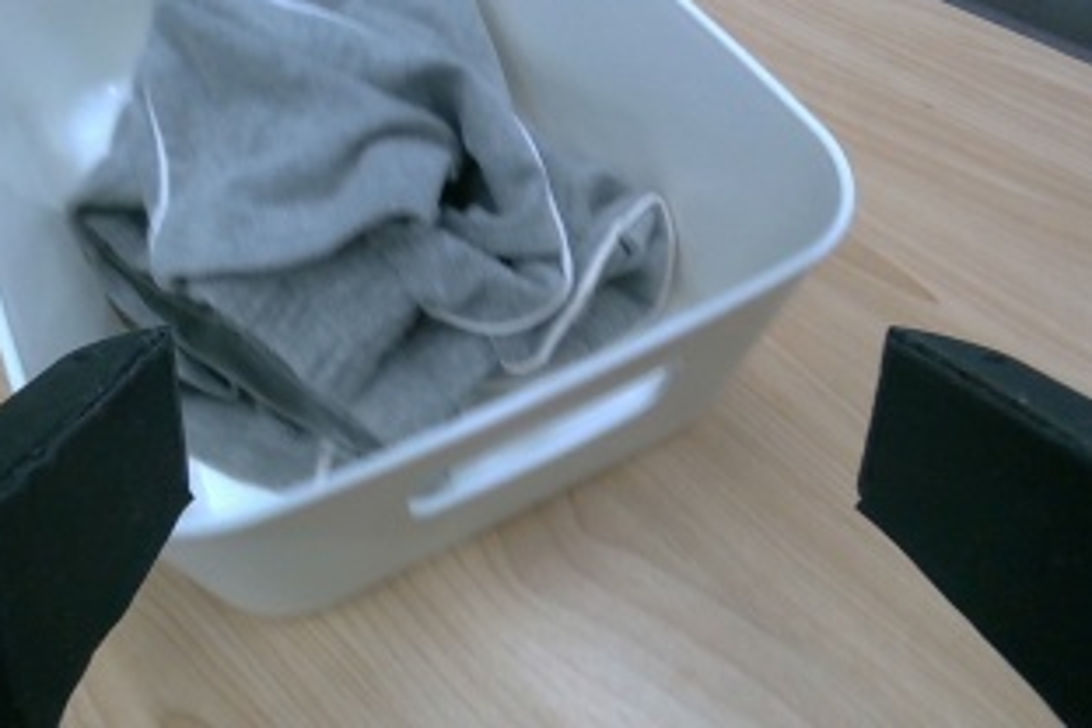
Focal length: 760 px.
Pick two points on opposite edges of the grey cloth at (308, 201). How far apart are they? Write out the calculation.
Actual size ≈ 15.4 cm
Edge pixels: (110, 295), (511, 105)
Size in pixels = sqrt((511 - 110)^2 + (295 - 105)^2) = 444 px
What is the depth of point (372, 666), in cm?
20.9
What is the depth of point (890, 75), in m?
0.36
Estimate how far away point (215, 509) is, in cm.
23.4
